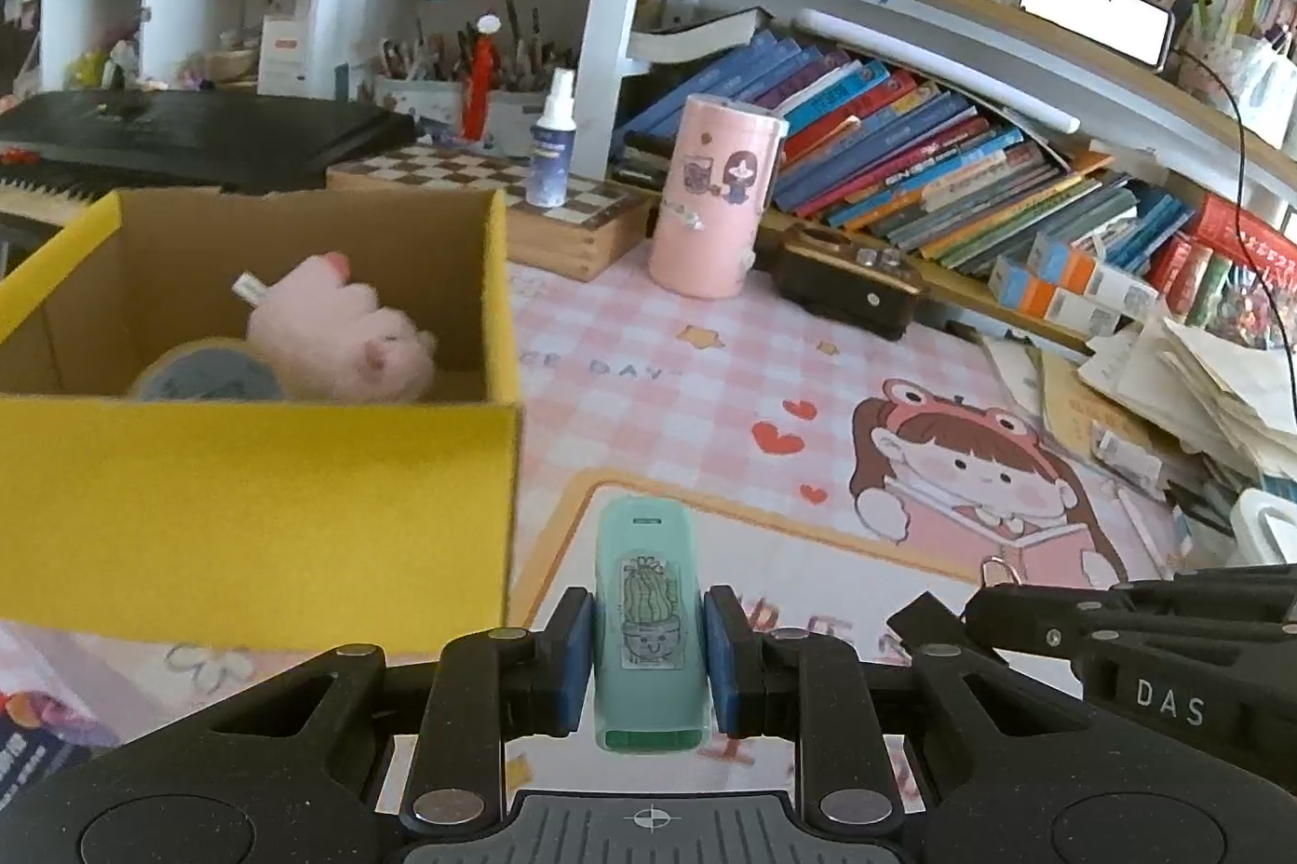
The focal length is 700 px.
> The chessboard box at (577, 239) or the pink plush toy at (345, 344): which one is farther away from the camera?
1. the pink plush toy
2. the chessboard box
2
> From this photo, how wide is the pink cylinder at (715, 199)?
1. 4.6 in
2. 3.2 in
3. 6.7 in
2
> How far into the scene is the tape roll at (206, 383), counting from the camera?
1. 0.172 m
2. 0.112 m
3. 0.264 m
3
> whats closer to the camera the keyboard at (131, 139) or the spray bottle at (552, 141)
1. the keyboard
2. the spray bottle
2
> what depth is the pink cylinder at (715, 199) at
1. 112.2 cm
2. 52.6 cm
2
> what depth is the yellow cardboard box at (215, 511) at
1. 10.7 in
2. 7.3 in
2
